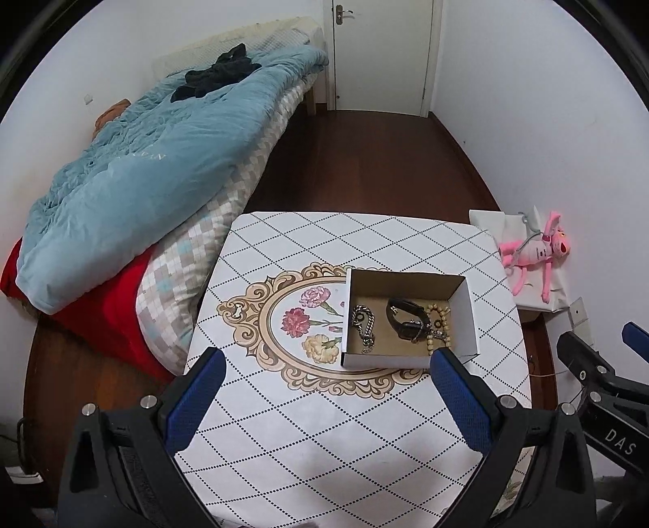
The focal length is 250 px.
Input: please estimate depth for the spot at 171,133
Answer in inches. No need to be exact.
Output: I'd say 17 inches.
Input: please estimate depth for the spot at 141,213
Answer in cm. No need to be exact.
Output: The camera is 34 centimetres from the spot at 141,213.
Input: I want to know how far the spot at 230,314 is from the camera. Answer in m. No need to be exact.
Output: 0.37 metres, roughly.
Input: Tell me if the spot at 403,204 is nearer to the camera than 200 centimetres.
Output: yes
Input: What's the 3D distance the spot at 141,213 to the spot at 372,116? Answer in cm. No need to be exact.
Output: roughly 202 centimetres
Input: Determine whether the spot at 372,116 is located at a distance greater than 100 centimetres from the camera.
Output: yes
